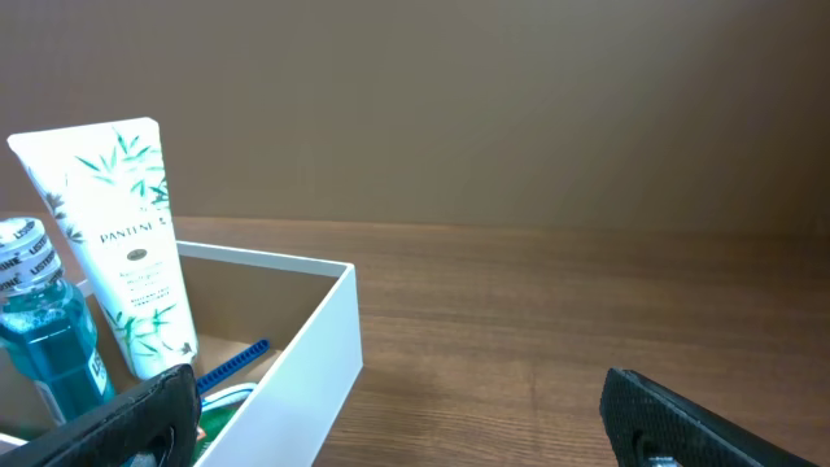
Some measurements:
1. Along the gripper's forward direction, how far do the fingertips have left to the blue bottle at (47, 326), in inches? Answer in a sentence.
Only counting the approach direction, the blue bottle at (47, 326) is forward of the fingertip plane by 4.0 inches.
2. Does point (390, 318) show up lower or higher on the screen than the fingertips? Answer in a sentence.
Point (390, 318) is higher in the 2D image.
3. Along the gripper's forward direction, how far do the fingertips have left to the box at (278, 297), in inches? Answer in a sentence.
Only counting the approach direction, the box at (278, 297) is forward of the fingertip plane by 8.9 inches.
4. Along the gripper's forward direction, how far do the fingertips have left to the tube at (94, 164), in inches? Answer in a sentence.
Only counting the approach direction, the tube at (94, 164) is forward of the fingertip plane by 7.1 inches.
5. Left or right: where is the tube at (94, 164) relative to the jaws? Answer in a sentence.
The tube at (94, 164) is positioned to the gripper's left.
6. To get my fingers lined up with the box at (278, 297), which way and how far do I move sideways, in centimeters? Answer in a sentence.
Compared with the fingertips, the box at (278, 297) sits off to the side by 11.3 centimeters to the left.
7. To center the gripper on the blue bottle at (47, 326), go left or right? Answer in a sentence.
The blue bottle at (47, 326) lies to the gripper's left.
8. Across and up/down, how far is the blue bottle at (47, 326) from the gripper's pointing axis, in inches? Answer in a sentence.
In the gripper's own frame, pointing the fingers straight at the blue bottle at (47, 326) calls for a shift of 7.3 inches to the left and 2.4 inches down.
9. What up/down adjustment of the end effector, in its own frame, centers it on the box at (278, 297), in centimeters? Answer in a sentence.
The gripper's vertical error to the box at (278, 297), expressed in its own frame, is 12.6 centimeters down.
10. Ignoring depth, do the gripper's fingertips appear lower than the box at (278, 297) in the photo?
Yes.
